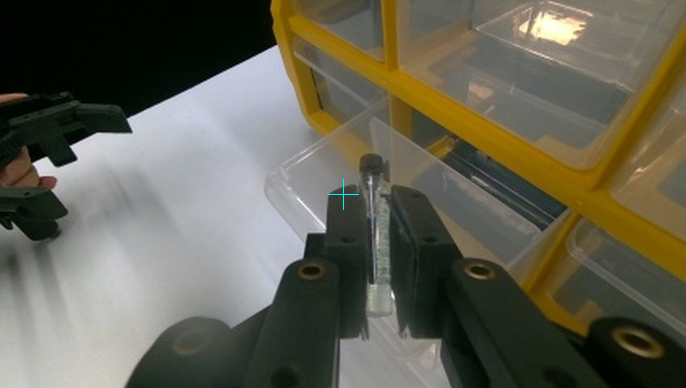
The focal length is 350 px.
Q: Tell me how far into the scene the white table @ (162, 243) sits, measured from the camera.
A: Maybe 309mm.
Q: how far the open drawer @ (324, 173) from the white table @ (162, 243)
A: About 187mm apart.
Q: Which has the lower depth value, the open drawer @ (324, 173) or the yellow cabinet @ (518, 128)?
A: Should be the yellow cabinet.
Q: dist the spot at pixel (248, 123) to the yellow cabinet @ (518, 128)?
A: It's about 306mm.
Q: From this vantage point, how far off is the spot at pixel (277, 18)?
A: Estimated at 283mm.
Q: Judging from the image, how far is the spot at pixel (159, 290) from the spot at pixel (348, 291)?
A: That's roughly 260mm.
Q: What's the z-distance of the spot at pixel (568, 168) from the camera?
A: Roughly 142mm from the viewpoint.
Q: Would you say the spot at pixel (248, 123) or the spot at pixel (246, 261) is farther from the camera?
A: That's the spot at pixel (248, 123).
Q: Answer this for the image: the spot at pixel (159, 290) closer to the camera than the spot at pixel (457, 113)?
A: no
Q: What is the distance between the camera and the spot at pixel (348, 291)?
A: It's about 74mm away.
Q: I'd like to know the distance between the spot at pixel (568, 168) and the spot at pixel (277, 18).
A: Best guess: 241mm.
